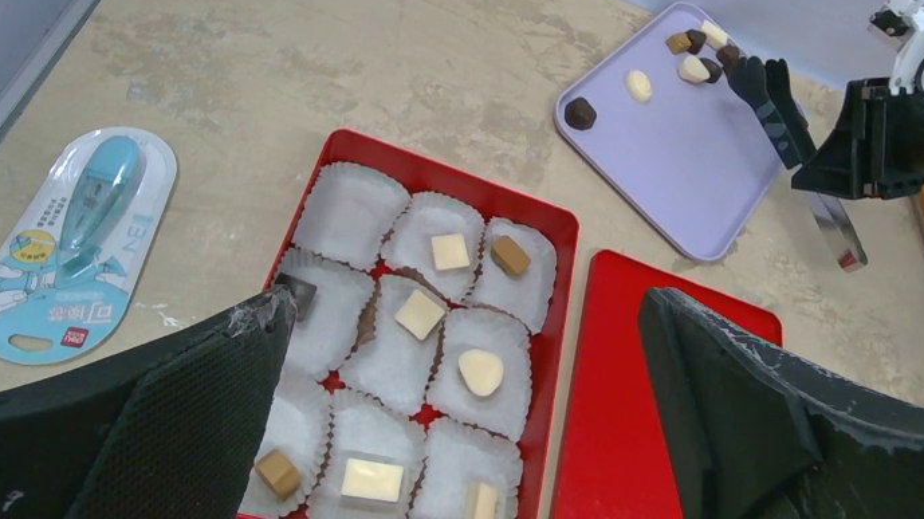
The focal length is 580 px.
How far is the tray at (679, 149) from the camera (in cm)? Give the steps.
Real size: about 22.4 cm
Edge pixels: (612, 53), (759, 200)
Size in pixels = sqrt((759 - 612)^2 + (200 - 53)^2) = 208 px
Depth = focal length * real size / size in pixels = 580 * 22.4 / 208 = 62.5 cm
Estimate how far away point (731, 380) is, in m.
0.100
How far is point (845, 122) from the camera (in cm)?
48.5
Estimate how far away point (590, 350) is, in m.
0.468
